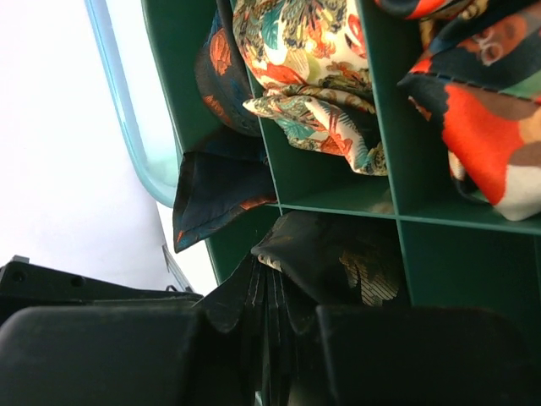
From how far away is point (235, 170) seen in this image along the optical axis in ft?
0.569

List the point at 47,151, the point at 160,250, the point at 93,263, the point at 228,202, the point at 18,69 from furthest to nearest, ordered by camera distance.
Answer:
the point at 160,250 → the point at 93,263 → the point at 47,151 → the point at 18,69 → the point at 228,202

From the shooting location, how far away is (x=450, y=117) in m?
0.066

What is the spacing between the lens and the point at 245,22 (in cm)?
11.7

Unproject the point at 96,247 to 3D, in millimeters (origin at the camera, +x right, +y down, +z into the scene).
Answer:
(-427, 113, 820)

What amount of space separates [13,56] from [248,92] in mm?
708

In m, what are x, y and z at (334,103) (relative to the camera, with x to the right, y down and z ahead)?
(0.020, -0.031, 0.103)

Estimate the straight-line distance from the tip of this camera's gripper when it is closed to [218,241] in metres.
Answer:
0.045

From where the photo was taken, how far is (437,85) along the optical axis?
6.6cm

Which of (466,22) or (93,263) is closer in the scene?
(466,22)

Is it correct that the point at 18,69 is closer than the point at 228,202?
No

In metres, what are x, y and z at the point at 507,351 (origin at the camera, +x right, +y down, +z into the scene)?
(0.021, 0.013, 0.029)

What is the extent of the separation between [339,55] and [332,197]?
0.168ft

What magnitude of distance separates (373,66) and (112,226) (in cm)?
85.7

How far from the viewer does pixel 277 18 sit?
0.100m

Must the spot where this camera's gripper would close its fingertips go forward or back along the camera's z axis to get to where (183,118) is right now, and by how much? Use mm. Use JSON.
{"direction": "forward", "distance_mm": 25}

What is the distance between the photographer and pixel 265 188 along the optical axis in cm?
14.6

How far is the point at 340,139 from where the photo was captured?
0.091 meters

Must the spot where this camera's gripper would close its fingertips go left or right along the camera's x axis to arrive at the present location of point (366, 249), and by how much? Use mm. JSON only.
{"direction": "right", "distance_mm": 35}

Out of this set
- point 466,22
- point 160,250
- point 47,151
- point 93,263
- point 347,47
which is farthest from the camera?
point 160,250

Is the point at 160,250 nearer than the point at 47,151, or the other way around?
the point at 47,151

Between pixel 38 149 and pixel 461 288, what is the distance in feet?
2.651

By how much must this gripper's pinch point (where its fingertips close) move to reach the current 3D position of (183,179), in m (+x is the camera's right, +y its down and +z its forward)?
(-0.041, -0.030, 0.022)

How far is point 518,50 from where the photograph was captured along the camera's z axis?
2.23 inches

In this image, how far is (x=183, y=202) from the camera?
0.538 feet

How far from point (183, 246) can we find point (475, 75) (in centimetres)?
12.4
